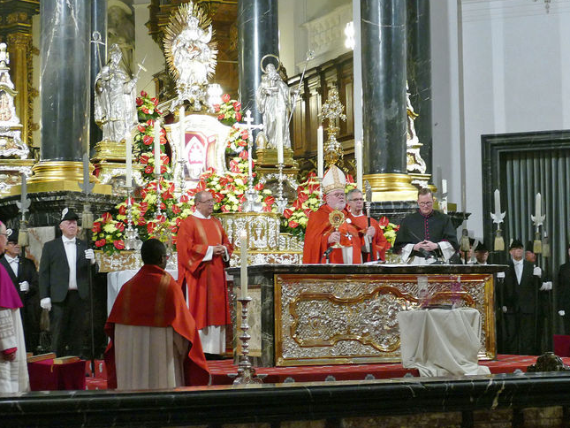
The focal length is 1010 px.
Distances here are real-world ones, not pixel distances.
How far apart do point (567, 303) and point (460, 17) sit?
4902 millimetres

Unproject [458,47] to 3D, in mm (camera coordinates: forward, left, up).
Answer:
(15970, -2737, 2631)

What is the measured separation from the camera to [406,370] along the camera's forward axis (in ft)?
27.2

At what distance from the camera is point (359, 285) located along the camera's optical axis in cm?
882

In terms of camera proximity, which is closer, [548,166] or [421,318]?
[421,318]

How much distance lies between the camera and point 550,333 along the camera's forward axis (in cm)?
1444

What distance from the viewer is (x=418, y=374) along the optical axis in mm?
7548

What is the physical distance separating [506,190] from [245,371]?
38.4 feet

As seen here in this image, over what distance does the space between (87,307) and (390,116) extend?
16.9 feet

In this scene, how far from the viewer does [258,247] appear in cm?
1216

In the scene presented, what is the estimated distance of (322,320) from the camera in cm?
862

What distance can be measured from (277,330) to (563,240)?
8.42 metres

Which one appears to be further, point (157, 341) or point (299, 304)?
point (299, 304)

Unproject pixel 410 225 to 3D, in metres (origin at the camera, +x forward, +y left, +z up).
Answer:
(10.15, -1.26, -0.11)

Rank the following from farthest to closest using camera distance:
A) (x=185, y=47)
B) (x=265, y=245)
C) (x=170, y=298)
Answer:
1. (x=185, y=47)
2. (x=265, y=245)
3. (x=170, y=298)

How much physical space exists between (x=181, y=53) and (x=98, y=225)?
13.7 feet

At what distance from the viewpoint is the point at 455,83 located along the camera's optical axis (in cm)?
1595

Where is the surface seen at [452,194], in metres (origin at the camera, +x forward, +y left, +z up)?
(15.53, -2.59, 0.29)

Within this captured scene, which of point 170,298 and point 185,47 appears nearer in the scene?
point 170,298

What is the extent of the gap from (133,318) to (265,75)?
876 cm

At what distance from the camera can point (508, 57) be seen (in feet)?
51.9

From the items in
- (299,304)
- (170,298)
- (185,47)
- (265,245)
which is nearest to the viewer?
(170,298)

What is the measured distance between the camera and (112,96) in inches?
563
